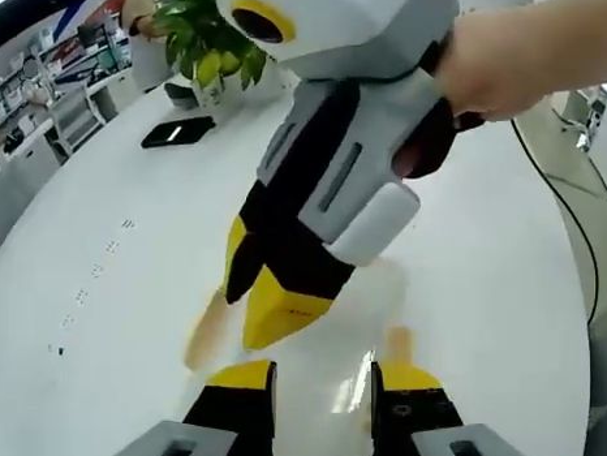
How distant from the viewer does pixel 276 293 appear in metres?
0.10

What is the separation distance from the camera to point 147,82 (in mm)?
1068

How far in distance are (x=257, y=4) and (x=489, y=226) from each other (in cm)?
31.2

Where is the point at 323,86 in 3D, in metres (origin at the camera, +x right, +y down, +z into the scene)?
(0.009, -0.068, 0.120)

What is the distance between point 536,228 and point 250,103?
564mm

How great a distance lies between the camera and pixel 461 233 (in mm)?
266

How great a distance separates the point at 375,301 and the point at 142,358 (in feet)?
0.77

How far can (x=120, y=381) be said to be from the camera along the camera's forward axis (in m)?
0.20

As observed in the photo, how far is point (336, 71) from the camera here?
9.6cm

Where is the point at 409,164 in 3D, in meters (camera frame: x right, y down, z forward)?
(0.038, -0.023, 0.091)

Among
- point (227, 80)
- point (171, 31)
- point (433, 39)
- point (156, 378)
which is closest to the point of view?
point (433, 39)

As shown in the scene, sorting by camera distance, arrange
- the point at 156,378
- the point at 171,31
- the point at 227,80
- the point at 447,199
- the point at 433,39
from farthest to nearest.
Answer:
the point at 227,80
the point at 171,31
the point at 447,199
the point at 156,378
the point at 433,39

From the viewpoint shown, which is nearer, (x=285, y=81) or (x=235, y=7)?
(x=235, y=7)

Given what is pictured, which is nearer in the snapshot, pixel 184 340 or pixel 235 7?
pixel 235 7

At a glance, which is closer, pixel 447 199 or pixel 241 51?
pixel 447 199

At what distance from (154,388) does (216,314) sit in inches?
3.95

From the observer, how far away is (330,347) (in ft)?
0.69

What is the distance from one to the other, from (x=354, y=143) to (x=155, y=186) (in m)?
0.41

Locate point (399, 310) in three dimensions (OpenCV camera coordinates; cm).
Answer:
(8.3, 7.2, 22.3)

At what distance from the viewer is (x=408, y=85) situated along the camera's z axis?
7.5cm

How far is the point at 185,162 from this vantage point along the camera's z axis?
434 millimetres

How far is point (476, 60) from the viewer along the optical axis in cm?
7.3

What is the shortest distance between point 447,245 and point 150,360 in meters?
0.32
